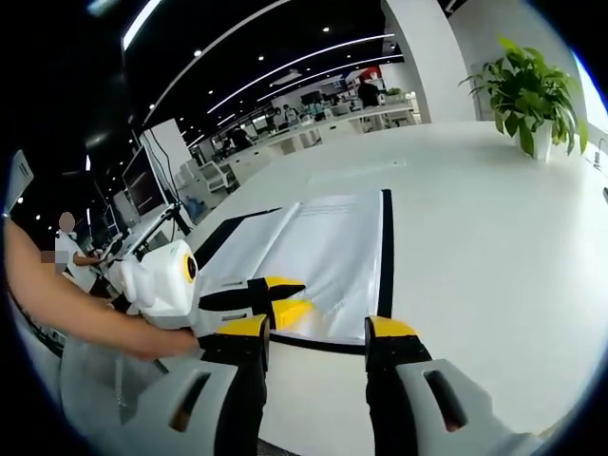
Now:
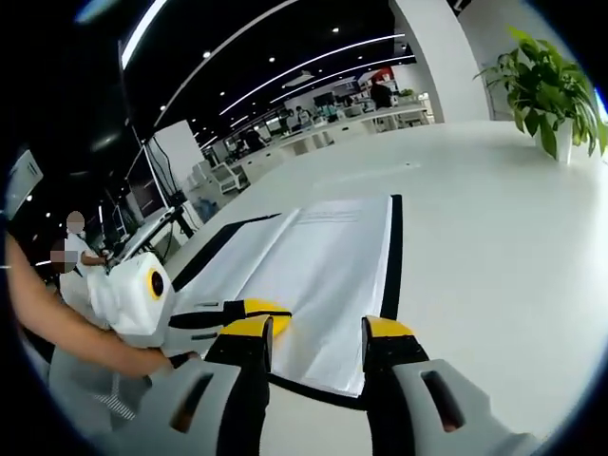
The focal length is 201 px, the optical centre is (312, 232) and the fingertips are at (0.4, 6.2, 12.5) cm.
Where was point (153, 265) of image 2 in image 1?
[187, 251]
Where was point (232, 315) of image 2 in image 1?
[255, 293]
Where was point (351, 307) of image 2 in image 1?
[357, 284]
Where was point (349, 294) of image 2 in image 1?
[353, 273]
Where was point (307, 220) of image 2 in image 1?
[309, 213]
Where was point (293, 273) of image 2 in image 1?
[301, 257]
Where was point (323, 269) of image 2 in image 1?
[327, 254]
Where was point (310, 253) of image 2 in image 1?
[315, 240]
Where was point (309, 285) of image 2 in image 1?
[315, 269]
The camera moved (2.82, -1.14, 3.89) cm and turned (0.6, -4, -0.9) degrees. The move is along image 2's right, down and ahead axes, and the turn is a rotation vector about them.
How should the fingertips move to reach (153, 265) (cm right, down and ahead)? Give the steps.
Same point in image 1: (187, 251)
Lens distortion: too large to triangulate
Estimated depth ≈ 13.4 cm
Right of the camera ≈ -13.9 cm
Down from the camera ≈ 2.9 cm
Offset = (right, down, depth) - fingertips = (-13.9, 2.9, 13.4) - (0.4, 6.2, 12.5) = (-14.3, -3.3, 0.9) cm
Would the fingertips close on that exact spot? no
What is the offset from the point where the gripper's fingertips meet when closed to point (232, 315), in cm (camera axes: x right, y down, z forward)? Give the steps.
Same point in image 1: (255, 293)
Lens distortion: too large to triangulate
Estimated depth ≈ 17.9 cm
Right of the camera ≈ -8.0 cm
Down from the camera ≈ 8.4 cm
Offset = (right, down, depth) - fingertips = (-8.0, 8.4, 17.9) - (0.4, 6.2, 12.5) = (-8.4, 2.2, 5.4) cm
Would the fingertips close on that exact spot? no
